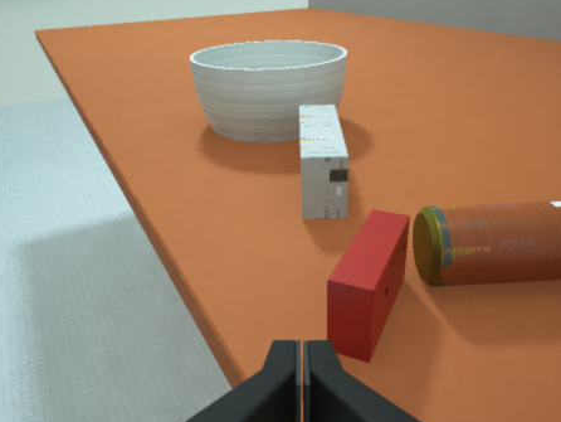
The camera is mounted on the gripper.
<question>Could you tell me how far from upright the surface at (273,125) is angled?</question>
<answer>19 degrees</answer>
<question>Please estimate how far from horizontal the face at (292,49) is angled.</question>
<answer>88 degrees</answer>
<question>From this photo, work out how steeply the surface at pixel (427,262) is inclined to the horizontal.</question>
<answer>90 degrees</answer>
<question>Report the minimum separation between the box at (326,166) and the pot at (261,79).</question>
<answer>3.1 cm</answer>
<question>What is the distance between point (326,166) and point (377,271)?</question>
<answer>14.7 cm</answer>
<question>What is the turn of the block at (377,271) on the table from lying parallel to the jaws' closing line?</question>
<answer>66 degrees</answer>
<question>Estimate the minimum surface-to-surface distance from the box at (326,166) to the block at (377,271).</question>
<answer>7.6 cm</answer>
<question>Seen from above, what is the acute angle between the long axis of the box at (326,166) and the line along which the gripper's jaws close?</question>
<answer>90 degrees</answer>
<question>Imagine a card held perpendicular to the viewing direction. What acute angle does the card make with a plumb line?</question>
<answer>28 degrees</answer>
